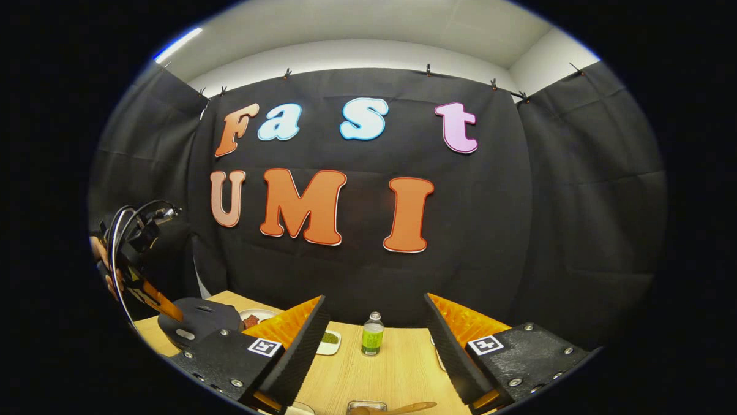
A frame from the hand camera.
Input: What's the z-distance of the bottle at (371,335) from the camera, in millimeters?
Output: about 442 millimeters
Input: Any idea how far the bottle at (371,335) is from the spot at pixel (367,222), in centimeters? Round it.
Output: about 45 centimeters
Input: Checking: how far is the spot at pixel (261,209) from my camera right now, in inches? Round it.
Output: about 31 inches
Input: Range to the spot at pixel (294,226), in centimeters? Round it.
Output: about 76 centimeters
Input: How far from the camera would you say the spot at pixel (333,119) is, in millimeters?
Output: about 777 millimeters
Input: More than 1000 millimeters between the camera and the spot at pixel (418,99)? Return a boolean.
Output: false
